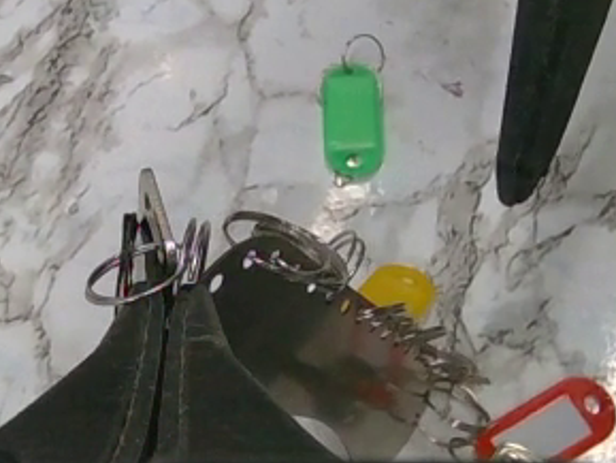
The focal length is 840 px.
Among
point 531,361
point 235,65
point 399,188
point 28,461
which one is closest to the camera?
point 28,461

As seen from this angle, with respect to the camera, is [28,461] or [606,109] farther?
[606,109]

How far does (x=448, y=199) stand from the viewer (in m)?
0.32

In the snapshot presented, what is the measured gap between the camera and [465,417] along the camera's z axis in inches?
11.18

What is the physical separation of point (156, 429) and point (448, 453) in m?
0.21

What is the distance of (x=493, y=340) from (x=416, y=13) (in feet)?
0.46

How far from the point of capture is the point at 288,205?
314 mm

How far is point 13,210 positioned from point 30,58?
0.231 feet

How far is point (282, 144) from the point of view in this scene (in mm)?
325

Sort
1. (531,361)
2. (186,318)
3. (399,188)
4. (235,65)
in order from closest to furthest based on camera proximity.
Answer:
(186,318), (531,361), (399,188), (235,65)

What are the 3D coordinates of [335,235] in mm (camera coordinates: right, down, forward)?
(9, 1, 310)

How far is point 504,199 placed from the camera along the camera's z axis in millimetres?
128

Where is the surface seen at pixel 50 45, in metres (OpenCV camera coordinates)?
(-0.110, -0.079, 0.343)

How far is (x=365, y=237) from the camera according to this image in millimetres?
310

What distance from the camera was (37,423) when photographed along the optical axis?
84 mm

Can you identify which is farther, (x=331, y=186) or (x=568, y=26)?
(x=331, y=186)

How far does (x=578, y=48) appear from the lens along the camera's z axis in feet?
0.39

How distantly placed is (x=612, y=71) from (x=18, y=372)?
0.25 metres

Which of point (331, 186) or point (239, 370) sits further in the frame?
point (331, 186)

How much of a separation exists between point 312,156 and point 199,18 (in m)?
0.08

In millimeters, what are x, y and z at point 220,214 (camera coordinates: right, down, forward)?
(-33, -7, 313)

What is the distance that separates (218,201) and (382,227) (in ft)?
0.20

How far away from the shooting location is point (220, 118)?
1.078ft
